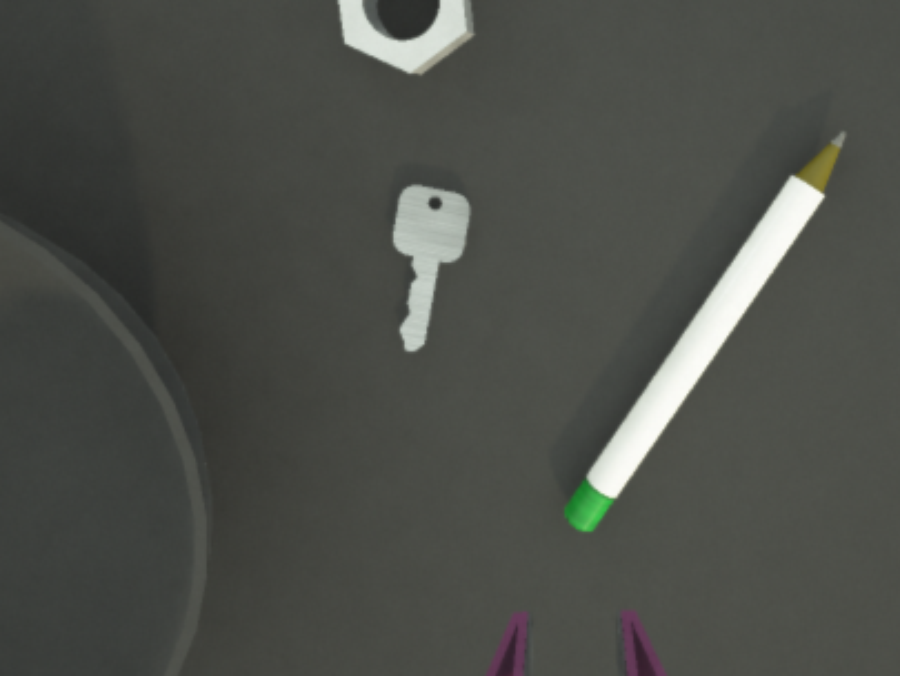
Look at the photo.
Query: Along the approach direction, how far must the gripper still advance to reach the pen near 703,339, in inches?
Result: about 3.6 in
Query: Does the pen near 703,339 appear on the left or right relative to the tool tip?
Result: right
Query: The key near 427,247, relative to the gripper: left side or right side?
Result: left
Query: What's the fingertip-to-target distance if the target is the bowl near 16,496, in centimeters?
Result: about 19.7 cm
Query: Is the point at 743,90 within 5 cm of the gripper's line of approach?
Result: no
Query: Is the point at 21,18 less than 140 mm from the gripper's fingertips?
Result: no
